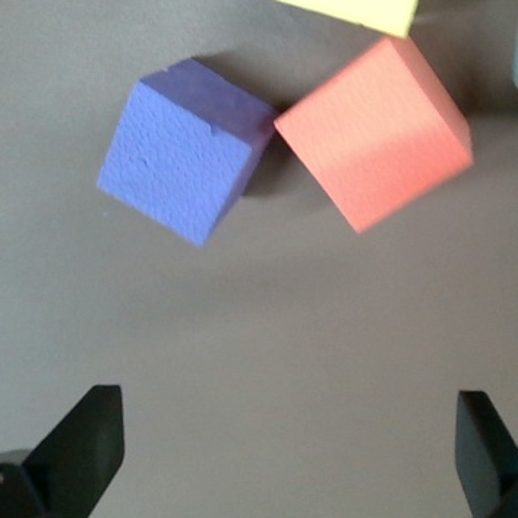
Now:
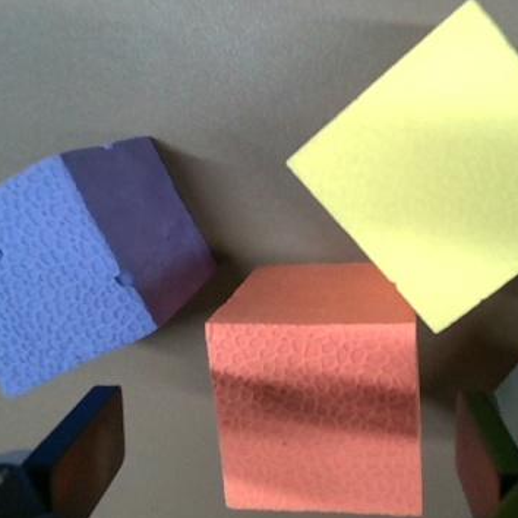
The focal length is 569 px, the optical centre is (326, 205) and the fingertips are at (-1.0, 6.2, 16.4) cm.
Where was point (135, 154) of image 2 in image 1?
[187, 69]
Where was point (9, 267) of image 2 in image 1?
[153, 165]
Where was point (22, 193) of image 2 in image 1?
[133, 116]
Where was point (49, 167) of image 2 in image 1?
[137, 90]
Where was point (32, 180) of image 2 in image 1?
[134, 104]
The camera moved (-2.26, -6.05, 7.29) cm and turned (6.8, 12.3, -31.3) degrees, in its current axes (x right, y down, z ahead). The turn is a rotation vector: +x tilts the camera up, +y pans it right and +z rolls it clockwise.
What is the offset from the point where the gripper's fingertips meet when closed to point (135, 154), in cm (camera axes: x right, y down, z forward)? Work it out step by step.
Match in image 1: (187, 69)
Lens distortion: small
Corrected for the turn = (187, 69) rotated by (-6.8, -12.3, 31.3) degrees = (140, 43)
Shift in y = 43 − 154 = -111 px
Pixels from centre = 43 − 205 = -162 px
Depth = (focal length × move down − pixels from centre × move ahead) / shift = (569 × (-6.05) − (-162) × 7.29) / (-111) = (-3442.45 − (-1180.98)) / (-111) = -2261.47 / (-111) = 20.4 cm
Right of the camera = (x − centre x) × depth / focal length = (135 − 326) × 20.4 / 569 = -6.8 cm
Down from the camera = (y − centre y) × depth / focal length = (154 − 205) × 20.4 / 569 = -1.8 cm
From the fingertips = (right, down, depth) − fingertips = (-6.8, -1.8, 20.4) − (-1.0, 6.2, 16.4) = (-5.8, -8.0, 4.0) cm
Between the fingers? no
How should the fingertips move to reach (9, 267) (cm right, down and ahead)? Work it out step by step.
Match in image 1: (153, 165)
Lens distortion: small
Corrected for the turn = (153, 165) rotated by (-6.8, -12.3, 31.3) degrees = (50, 104)
Shift in y = 104 − 267 = -163 px
Pixels from centre = 104 − 205 = -101 px
Depth = (focal length × move down − pixels from centre × move ahead) / shift = (569 × (-6.05) − (-101) × 7.29) / (-163) = (-3442.45 − (-736.29)) / (-163) = -2706.16 / (-163) = 16.6 cm
Right of the camera = (x − centre x) × depth / focal length = (9 − 326) × 16.6 / 569 = -9.2 cm
Down from the camera = (y − centre y) × depth / focal length = (267 − 205) × 16.6 / 569 = 1.8 cm
From the fingertips = (right, down, depth) − fingertips = (-9.2, 1.8, 16.6) − (-1.0, 6.2, 16.4) = (-8.2, -4.4, 0.2) cm
Between the fingers? no
